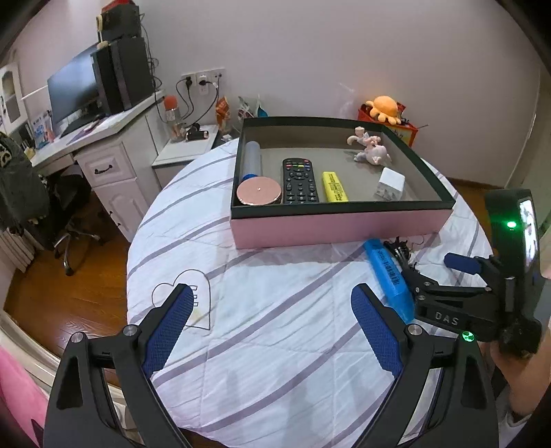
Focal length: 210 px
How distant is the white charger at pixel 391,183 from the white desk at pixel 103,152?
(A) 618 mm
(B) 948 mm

(B) 948 mm

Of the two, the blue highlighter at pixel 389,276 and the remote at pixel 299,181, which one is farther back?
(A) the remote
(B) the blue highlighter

(A) the remote

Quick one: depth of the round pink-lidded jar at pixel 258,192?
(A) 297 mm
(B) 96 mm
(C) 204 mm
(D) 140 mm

(C) 204 mm

